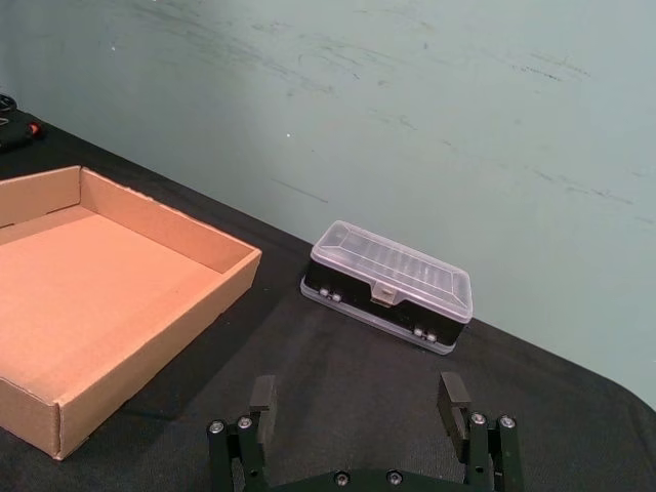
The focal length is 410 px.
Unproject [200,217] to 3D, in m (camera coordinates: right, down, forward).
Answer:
(-0.141, -0.032, 0.450)

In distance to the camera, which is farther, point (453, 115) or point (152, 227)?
point (453, 115)

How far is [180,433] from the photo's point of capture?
8.96 inches

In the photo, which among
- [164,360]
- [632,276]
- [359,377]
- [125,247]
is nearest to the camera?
[164,360]

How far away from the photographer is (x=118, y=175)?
47.5 cm

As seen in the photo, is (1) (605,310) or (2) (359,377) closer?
(2) (359,377)

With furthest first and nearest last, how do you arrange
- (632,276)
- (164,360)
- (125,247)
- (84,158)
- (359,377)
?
(632,276), (84,158), (125,247), (359,377), (164,360)

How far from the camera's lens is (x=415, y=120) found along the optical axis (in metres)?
0.644

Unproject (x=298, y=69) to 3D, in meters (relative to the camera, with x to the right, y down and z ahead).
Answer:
(-0.048, -0.300, 0.678)

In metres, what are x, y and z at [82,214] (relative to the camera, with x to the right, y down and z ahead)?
(-0.233, -0.031, 0.382)

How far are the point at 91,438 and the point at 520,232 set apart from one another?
2.063 feet

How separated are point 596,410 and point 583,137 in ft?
1.260

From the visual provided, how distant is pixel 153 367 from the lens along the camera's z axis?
9.66 inches

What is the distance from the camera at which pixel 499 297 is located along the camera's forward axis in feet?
2.287

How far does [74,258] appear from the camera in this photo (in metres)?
0.323

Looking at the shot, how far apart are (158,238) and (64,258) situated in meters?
0.080

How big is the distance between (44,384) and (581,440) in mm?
400

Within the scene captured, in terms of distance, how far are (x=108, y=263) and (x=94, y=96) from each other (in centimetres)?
68.1

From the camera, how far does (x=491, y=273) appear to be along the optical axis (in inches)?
27.07

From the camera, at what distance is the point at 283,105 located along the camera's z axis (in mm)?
708

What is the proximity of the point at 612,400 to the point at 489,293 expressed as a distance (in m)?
0.307

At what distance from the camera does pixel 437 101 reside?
0.623m

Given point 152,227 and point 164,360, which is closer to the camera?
point 164,360
